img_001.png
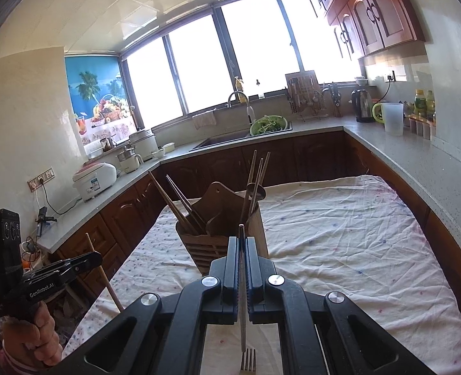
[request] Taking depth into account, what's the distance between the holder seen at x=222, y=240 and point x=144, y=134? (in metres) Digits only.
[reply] 1.77
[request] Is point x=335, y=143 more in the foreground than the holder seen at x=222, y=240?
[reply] No
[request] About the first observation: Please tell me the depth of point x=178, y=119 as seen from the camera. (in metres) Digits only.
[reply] 2.06
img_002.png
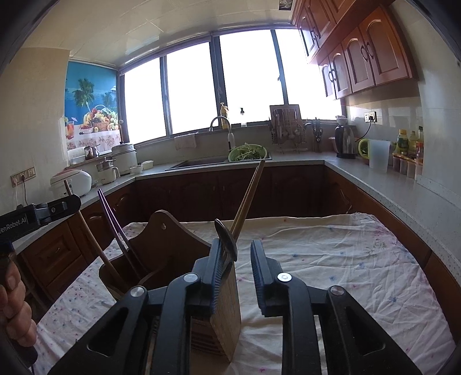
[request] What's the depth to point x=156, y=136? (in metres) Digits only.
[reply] 1.90
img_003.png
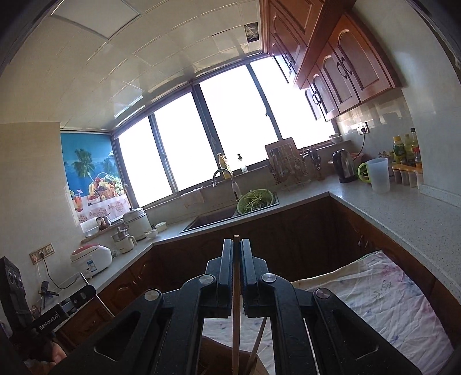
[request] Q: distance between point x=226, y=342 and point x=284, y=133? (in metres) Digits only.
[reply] 1.79
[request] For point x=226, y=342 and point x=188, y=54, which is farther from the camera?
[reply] point x=188, y=54
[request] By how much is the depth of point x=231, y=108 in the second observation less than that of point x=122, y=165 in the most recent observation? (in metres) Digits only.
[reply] 0.40
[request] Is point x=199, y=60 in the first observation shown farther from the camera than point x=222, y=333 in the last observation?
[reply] Yes
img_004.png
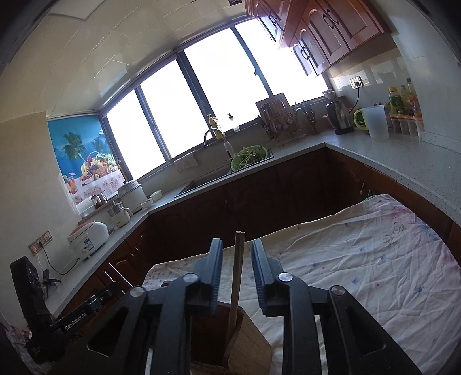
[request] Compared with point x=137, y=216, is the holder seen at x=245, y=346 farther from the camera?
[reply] No
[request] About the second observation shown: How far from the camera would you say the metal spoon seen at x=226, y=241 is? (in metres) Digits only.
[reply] 0.12
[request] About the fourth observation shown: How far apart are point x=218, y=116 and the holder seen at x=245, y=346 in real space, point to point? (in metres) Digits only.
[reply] 1.82
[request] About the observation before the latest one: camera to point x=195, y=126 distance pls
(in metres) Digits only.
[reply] 1.86
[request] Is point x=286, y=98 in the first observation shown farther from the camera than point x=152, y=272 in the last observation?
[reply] Yes
